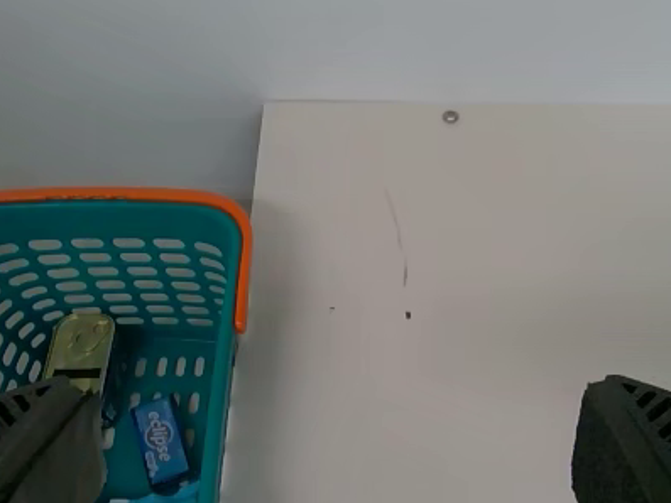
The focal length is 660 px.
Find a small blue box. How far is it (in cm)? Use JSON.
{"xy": [156, 416], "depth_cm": 58.4}
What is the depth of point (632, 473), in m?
0.091
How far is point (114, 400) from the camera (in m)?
0.597
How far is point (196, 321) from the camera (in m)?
0.614
